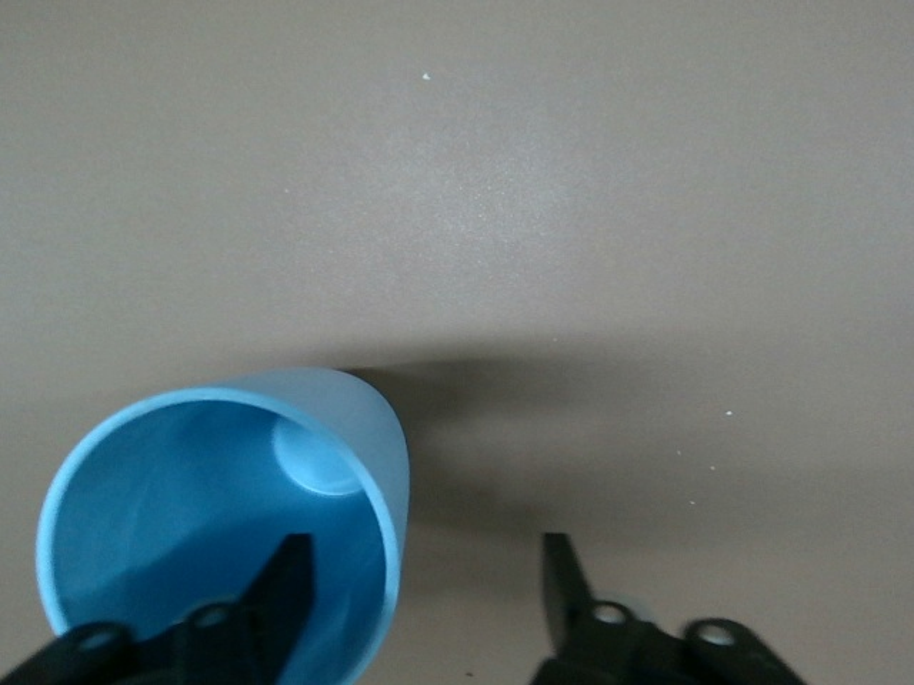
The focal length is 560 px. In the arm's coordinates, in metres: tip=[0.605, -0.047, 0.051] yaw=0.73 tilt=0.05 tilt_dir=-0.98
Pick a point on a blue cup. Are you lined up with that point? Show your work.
Blue cup: pixel (214, 527)
Going straight down, the gripper lands at: (437, 482)
Offset right in the image ≈ -0.070 m
Offset up in the image ≈ 0.002 m
Image right, in the arm's axes = (cos(yaw), sin(yaw)) = (cos(0.73), sin(0.73)) = (0.745, 0.667)
Image up, in the arm's axes = (-sin(yaw), cos(yaw)) = (-0.667, 0.745)
Move = offset right × image right + offset up × image up = -0.070 × (0.745, 0.667) + 0.002 × (-0.667, 0.745) = (-0.053, -0.045) m
Target = tip + move = (0.605, -0.047) + (-0.053, -0.045) = (0.552, -0.092) m
Length of the move = √((-0.053)² + (-0.045)²) = 0.070 m
Lined up (within 0.02 m)? 0.070 ≥ 0.02, so no
